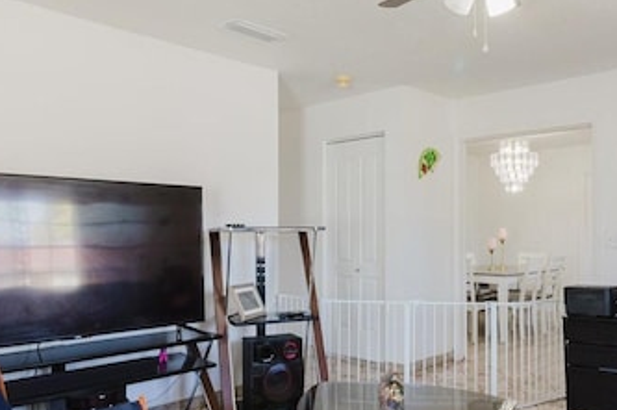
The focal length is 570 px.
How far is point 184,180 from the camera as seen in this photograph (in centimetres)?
400

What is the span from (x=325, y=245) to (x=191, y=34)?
8.35ft

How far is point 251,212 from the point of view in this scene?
4330mm

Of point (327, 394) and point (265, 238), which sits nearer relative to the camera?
point (327, 394)

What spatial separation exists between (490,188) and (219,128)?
18.7ft

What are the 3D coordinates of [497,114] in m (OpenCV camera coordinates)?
(1.76, -0.84, 5.15)

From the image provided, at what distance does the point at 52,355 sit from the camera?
303 centimetres

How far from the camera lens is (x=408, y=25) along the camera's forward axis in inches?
140

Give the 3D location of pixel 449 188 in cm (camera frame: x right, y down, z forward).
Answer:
(138, -16, 542)

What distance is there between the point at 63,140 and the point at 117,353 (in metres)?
1.30

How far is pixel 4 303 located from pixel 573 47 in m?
3.79

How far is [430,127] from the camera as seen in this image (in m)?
5.28

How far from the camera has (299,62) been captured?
4331 millimetres

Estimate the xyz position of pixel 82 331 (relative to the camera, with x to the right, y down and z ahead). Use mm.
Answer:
(-1190, 677, 3103)

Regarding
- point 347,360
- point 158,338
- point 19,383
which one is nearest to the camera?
point 19,383

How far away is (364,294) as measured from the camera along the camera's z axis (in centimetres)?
527

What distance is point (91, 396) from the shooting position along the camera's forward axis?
9.65ft

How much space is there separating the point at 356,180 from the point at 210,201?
174 centimetres

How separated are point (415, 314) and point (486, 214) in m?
4.15

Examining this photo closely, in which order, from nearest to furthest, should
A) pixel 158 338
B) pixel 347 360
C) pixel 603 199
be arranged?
1. pixel 158 338
2. pixel 603 199
3. pixel 347 360

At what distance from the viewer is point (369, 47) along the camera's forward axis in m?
3.98

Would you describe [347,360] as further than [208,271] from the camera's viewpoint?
Yes

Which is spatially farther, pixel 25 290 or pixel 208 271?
pixel 208 271
